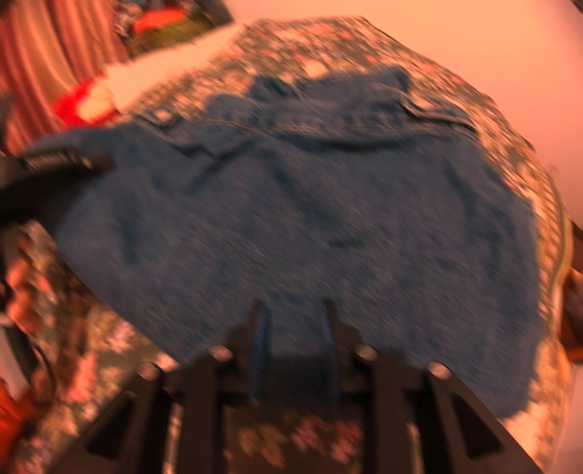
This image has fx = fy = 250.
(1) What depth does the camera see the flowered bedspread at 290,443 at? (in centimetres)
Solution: roughly 10.0 centimeters
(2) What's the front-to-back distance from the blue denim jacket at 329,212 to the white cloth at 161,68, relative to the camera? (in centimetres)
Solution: roughly 26.2 centimeters
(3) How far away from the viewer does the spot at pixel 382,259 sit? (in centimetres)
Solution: roughly 13.5 centimeters
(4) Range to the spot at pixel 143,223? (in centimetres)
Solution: roughly 16.3 centimeters
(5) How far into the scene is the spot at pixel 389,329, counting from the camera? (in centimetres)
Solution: roughly 11.3 centimeters
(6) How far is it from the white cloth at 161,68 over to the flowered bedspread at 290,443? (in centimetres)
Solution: roughly 67.2 centimeters
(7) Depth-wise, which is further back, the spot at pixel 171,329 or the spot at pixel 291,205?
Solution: the spot at pixel 291,205
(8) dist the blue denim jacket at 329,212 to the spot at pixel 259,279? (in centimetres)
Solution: roughly 6.0 centimeters
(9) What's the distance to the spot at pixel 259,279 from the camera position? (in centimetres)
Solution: roughly 14.0 centimeters
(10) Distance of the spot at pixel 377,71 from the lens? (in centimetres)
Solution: roughly 19.5 centimeters
